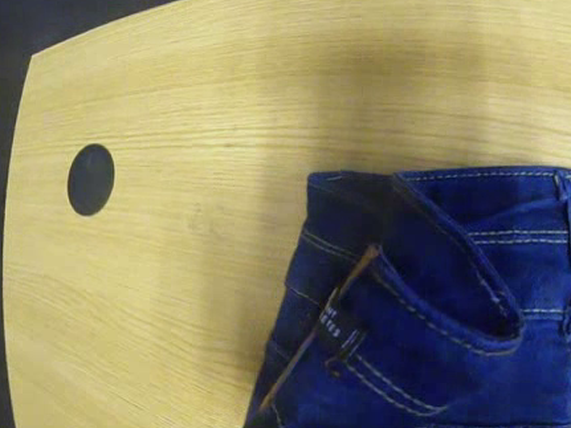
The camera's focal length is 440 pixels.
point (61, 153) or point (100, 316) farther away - point (61, 153)
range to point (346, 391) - 121 millimeters
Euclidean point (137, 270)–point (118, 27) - 230 millimeters
